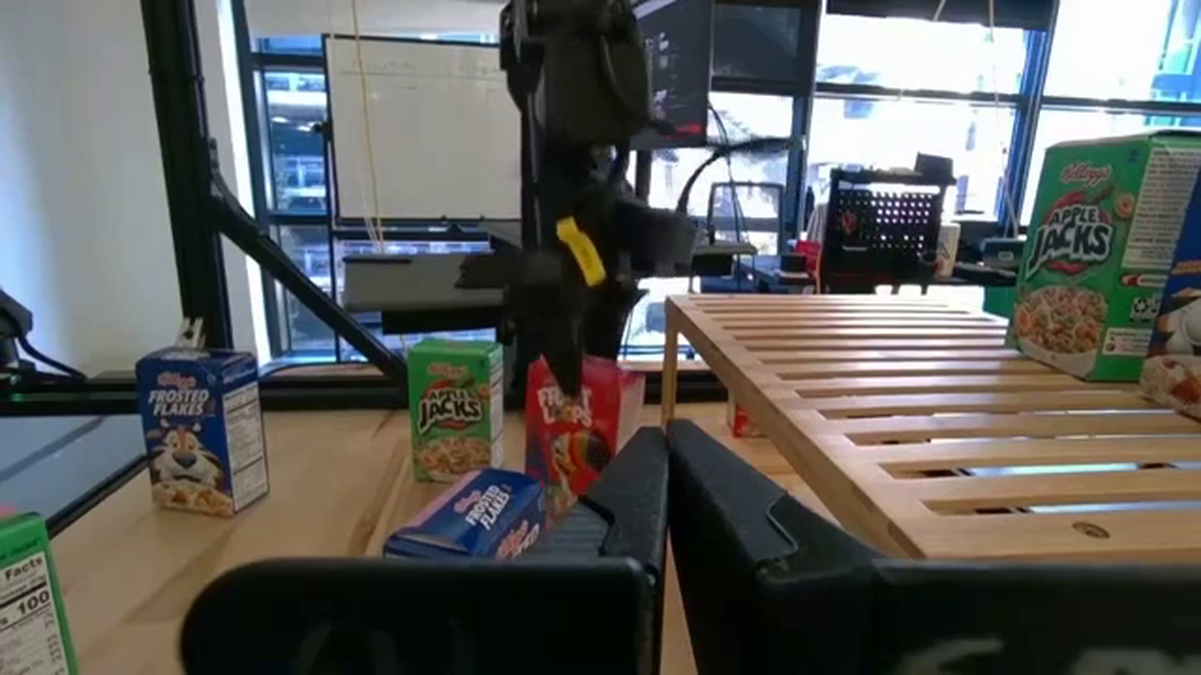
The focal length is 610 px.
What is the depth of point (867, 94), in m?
3.569
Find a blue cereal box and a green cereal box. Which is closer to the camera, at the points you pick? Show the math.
Blue cereal box: at (197, 385), depth ≈ 45.5 cm
Green cereal box: at (1115, 184), depth ≈ 29.7 cm
Comparison: 29.7 < 45.5
Closer: green cereal box
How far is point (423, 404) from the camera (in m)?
0.530
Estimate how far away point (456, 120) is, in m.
3.108
